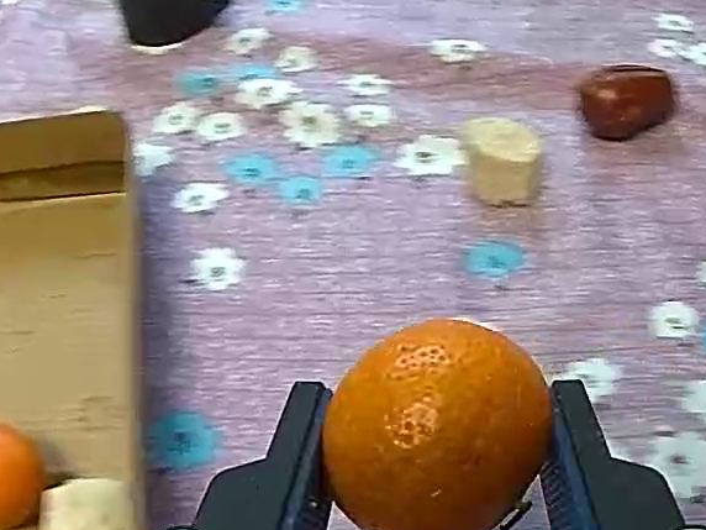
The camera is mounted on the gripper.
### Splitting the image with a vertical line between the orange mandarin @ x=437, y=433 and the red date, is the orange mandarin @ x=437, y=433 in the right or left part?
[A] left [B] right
A

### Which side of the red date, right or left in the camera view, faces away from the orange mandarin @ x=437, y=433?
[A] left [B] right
B

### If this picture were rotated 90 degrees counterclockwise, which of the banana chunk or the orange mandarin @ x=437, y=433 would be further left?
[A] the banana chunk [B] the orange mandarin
A

